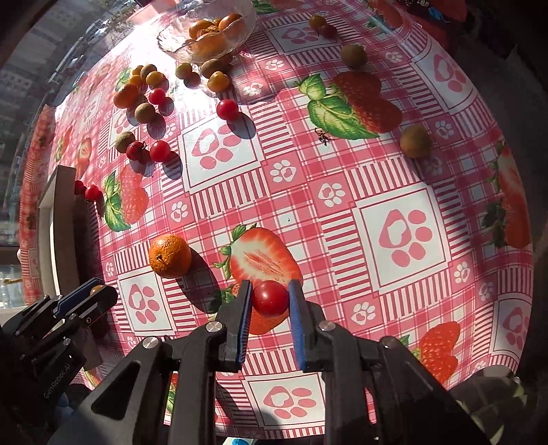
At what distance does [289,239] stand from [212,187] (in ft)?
0.217

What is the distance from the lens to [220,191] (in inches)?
5.65

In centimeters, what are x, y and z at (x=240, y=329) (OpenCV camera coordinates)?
(-1.2, 4.0, 8.0)

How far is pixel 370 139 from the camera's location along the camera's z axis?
0.400 feet

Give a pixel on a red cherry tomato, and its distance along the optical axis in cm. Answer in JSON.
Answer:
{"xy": [271, 297], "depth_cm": 10.8}

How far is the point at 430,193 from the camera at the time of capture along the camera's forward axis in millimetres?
112

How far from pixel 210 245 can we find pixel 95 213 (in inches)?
6.44

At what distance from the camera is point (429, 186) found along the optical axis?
0.367ft

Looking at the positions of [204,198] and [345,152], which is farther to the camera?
[204,198]

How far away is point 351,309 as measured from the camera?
121mm

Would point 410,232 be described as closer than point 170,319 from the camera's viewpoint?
Yes

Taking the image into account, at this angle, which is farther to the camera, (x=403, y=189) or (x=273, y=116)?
(x=273, y=116)

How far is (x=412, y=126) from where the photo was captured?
0.348 ft

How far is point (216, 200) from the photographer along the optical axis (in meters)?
0.144

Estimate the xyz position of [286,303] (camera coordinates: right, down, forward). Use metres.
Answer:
(0.010, 0.038, 0.110)

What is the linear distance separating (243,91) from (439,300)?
0.220m

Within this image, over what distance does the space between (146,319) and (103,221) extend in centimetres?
11.4

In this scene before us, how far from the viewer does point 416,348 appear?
0.108 metres
